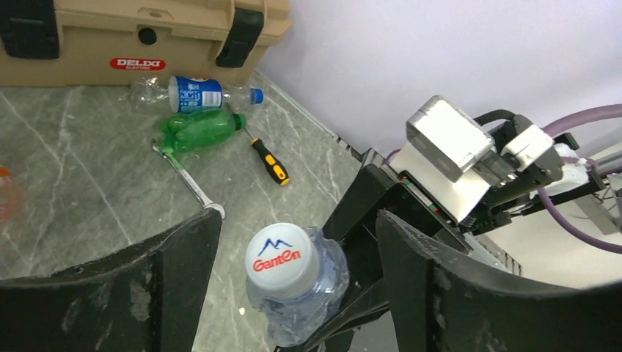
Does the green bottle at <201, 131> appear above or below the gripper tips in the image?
Above
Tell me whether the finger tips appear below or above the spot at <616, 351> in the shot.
Above
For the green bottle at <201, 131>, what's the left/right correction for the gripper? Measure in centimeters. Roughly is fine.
Left by 17 cm
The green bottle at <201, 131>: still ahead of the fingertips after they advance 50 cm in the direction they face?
No
